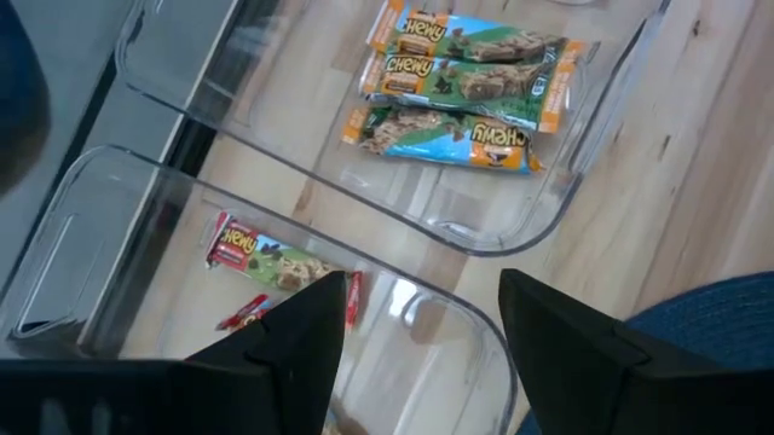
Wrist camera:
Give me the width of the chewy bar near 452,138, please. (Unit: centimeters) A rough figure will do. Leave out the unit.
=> 3
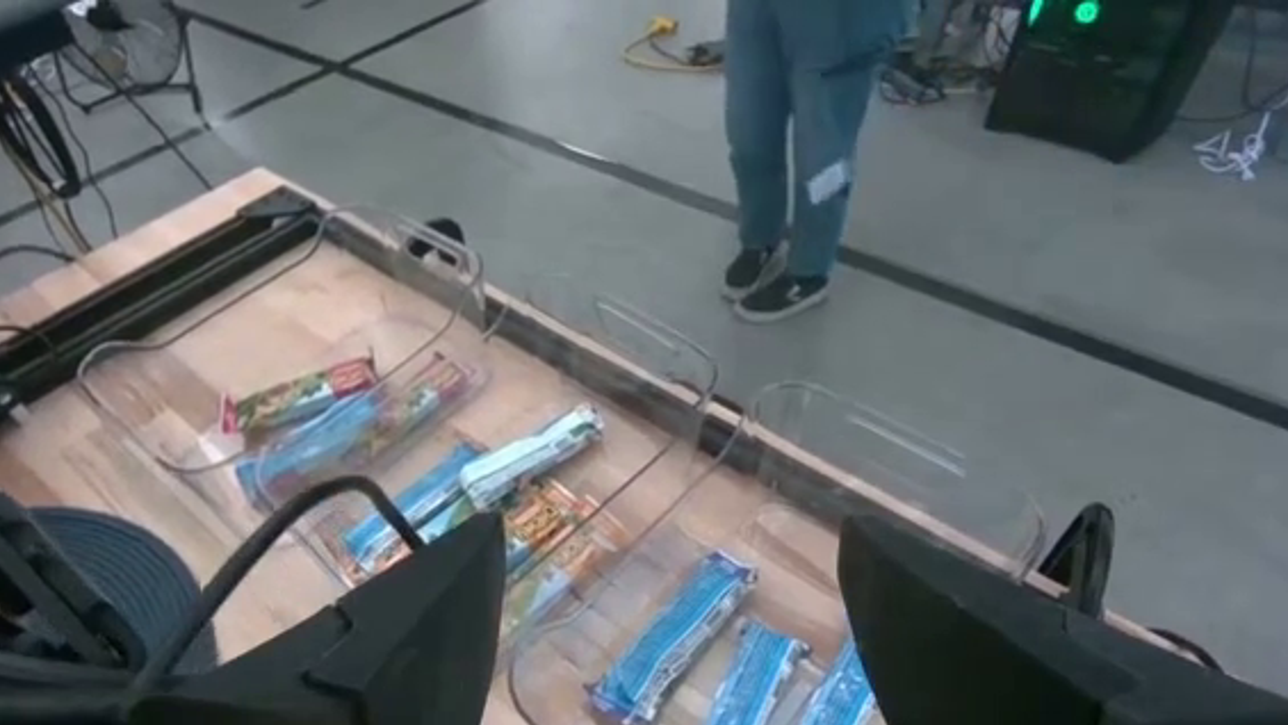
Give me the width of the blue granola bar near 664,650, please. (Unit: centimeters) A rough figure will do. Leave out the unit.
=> 3
